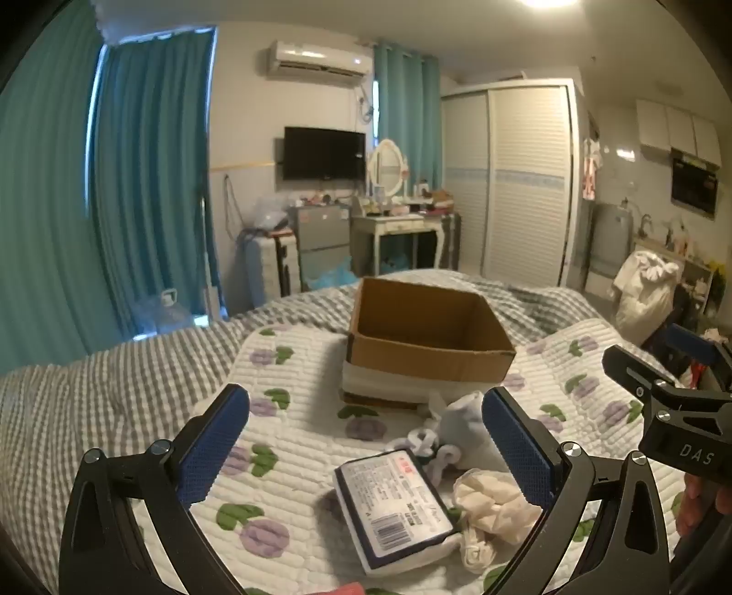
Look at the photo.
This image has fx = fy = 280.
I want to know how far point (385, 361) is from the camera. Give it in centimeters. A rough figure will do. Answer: 33 cm.
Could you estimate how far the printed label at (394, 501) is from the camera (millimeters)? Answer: About 196 mm.
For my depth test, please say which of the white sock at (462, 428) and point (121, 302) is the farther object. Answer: Probably point (121, 302).
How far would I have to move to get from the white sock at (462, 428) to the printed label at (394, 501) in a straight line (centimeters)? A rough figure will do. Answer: It's about 10 cm.
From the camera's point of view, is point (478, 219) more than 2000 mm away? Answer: Yep
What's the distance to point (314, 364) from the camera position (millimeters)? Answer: Maybe 432 mm.
